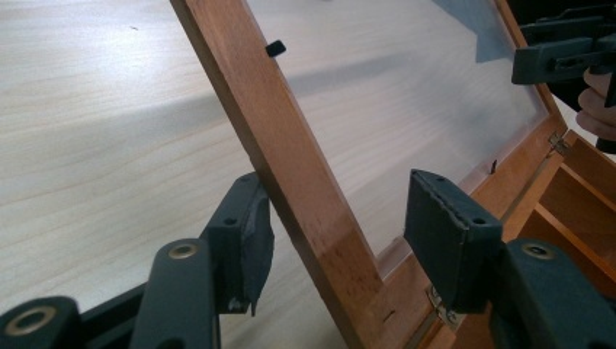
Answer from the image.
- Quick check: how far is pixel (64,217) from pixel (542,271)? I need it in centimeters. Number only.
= 16.0
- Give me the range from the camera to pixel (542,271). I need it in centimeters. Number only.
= 5.6
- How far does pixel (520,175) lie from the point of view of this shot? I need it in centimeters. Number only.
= 17.0
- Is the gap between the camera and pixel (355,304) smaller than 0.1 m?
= Yep.
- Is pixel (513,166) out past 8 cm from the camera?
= Yep.
